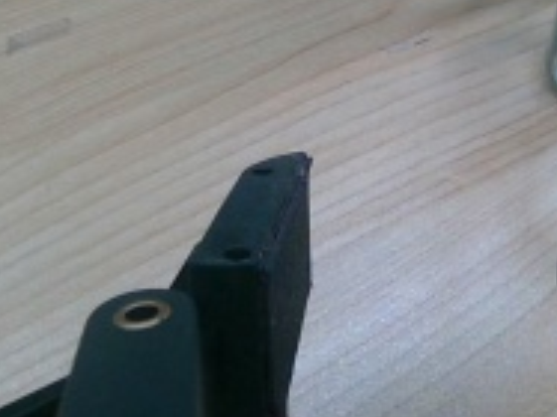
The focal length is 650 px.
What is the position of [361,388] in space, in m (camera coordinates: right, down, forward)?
(0.018, 0.038, 0.139)

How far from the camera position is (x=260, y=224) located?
8.2 cm

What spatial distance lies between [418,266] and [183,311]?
9.7cm

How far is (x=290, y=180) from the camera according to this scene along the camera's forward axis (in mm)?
94

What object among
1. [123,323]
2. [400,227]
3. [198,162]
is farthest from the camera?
[198,162]

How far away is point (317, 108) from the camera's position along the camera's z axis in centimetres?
19.8

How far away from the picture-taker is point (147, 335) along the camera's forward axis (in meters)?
0.068

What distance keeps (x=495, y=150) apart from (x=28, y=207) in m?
0.128

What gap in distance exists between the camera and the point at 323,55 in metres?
0.214

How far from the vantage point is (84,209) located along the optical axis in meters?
0.178

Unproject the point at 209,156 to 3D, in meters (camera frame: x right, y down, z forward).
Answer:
(-0.019, -0.015, 0.188)

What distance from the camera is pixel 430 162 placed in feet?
0.588

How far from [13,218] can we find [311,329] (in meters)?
0.084

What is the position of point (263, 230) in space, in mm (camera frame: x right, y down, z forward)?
(-1, 3, 80)

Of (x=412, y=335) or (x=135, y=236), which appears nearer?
(x=412, y=335)

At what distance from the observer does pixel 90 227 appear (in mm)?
174

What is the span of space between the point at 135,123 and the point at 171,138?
13 mm

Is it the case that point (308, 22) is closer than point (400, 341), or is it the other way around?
point (400, 341)

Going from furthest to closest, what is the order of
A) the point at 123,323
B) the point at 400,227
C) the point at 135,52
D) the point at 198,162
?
1. the point at 135,52
2. the point at 198,162
3. the point at 400,227
4. the point at 123,323

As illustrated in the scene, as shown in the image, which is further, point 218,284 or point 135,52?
point 135,52

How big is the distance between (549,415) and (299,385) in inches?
2.08

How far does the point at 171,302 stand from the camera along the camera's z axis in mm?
73

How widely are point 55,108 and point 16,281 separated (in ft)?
0.206
